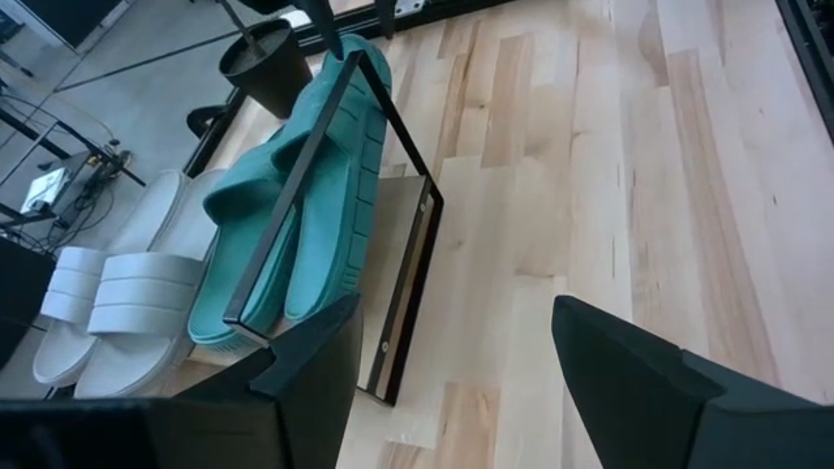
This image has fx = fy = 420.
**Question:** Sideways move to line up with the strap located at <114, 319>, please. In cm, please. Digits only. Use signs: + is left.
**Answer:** +27.1

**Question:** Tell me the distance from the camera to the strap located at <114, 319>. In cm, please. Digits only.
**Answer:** 35.4

